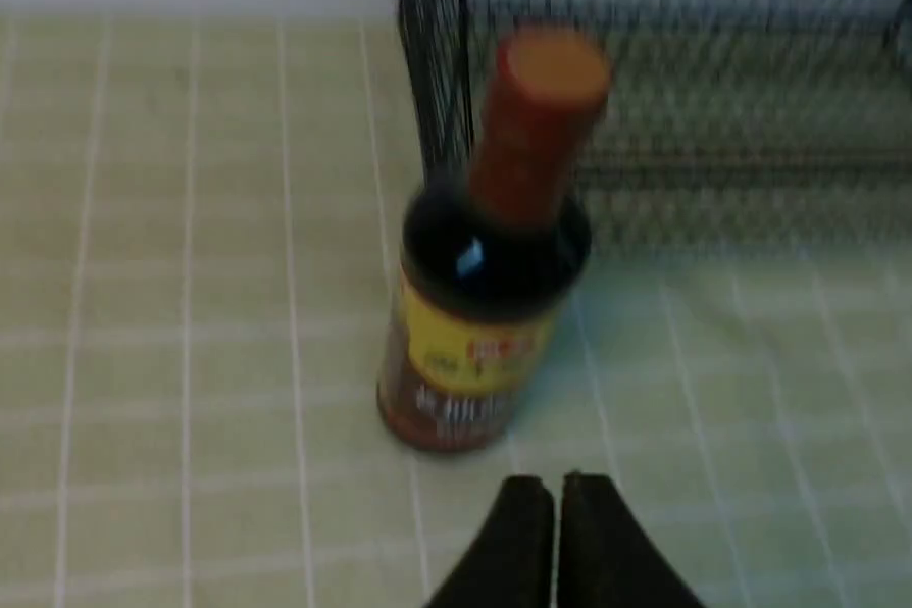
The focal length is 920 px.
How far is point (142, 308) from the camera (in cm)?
44.1
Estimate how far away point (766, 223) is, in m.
0.552
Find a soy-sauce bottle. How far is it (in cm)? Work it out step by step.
Location: (496, 225)
Endpoints: (413, 200), (578, 278)
Apparent size = √((578 − 413)² + (278 − 200)²) = 183 px
True size ≈ 6.0 cm
Depth = focal length × true size / apparent size = 920 × 6.0 / 183 = 30.2 cm
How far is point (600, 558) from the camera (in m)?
0.092
